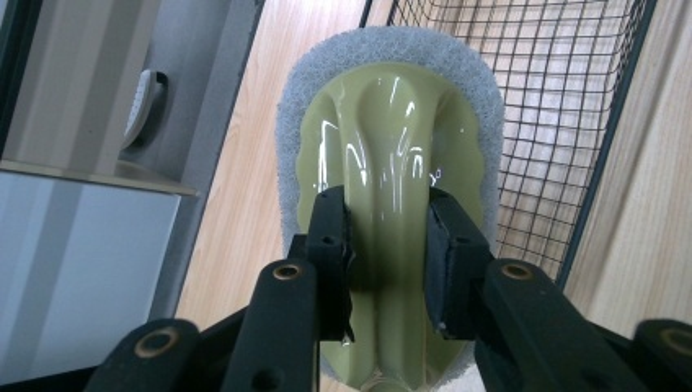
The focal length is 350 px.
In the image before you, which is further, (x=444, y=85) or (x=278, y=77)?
(x=278, y=77)

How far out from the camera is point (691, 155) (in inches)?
8.25

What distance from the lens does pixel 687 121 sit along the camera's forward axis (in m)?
0.212

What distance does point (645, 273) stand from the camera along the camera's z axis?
215mm

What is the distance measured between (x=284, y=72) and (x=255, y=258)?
8.52 inches

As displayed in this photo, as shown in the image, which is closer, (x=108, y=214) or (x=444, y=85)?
(x=444, y=85)

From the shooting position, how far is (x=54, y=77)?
3.296ft

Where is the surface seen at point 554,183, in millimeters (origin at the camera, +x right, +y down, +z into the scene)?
(147, -8, 247)

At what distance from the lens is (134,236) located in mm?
1265

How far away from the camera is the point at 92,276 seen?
3.878 ft

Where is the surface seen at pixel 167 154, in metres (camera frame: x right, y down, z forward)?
(-0.789, -0.183, 1.568)

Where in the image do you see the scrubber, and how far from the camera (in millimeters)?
(389, 155), 90 millimeters

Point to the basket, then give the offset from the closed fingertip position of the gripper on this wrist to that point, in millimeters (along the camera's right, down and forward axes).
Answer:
(554, 115), offset (141, -65, 142)

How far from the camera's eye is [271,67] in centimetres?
42.4

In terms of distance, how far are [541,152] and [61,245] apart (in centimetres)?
134.2

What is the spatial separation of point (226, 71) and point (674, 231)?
147.2cm

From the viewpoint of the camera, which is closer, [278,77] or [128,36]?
[278,77]

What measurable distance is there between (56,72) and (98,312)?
79.5cm

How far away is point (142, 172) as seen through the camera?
4.955 ft
